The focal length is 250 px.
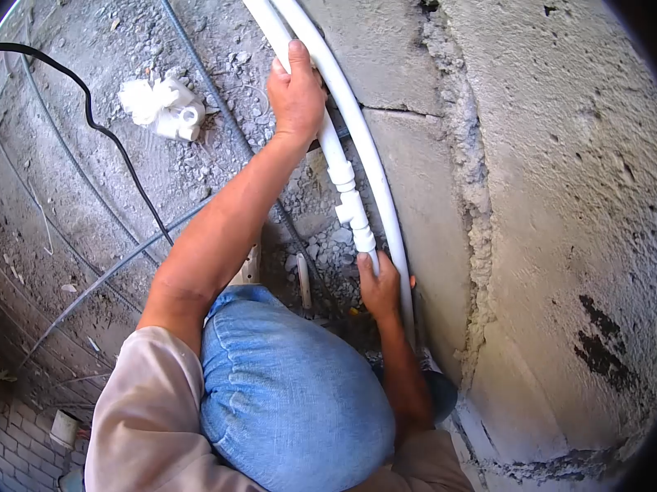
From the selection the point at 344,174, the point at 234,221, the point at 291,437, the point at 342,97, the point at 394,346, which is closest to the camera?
the point at 291,437

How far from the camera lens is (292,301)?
23.89 inches

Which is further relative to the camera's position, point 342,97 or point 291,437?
point 342,97

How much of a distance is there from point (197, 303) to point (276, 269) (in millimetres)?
315

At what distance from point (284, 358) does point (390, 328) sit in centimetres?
30.4

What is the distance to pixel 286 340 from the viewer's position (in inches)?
6.06

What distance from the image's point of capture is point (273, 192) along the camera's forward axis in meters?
0.28

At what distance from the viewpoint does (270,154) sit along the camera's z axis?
0.845 feet

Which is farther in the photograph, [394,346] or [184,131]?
[394,346]

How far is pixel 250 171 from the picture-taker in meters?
0.26

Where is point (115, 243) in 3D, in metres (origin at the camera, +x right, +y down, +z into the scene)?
(-0.460, -0.009, 0.405)

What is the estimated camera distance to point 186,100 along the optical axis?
26.9 centimetres

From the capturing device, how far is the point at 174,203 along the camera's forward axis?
0.39 m

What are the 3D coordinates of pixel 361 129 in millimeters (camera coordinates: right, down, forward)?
(45, -153, 307)

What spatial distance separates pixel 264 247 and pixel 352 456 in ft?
1.47

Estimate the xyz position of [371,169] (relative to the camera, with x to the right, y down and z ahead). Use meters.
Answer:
(0.062, -0.108, 0.344)

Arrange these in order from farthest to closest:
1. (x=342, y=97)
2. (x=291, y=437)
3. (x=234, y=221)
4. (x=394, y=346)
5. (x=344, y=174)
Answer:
(x=394, y=346) > (x=344, y=174) > (x=342, y=97) > (x=234, y=221) > (x=291, y=437)

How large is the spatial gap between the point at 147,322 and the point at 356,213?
12.07 inches

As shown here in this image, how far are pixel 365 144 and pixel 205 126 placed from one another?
0.24m

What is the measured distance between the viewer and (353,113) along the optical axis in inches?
11.53

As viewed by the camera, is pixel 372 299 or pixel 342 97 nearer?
pixel 342 97

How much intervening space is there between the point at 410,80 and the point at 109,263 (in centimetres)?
65.4

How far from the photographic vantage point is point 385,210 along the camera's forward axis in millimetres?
386
